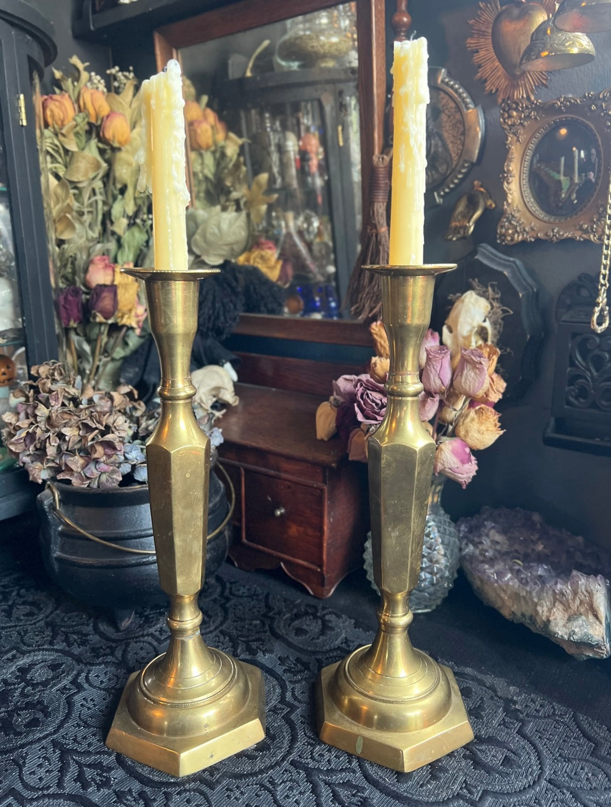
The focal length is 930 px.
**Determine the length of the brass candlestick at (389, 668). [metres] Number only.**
0.318

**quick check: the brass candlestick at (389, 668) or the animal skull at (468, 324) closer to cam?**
brass candlestick

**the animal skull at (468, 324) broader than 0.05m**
no

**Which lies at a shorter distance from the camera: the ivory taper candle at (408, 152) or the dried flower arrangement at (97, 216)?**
ivory taper candle

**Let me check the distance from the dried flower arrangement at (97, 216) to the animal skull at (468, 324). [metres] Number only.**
0.378

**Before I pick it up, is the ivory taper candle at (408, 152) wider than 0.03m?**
no

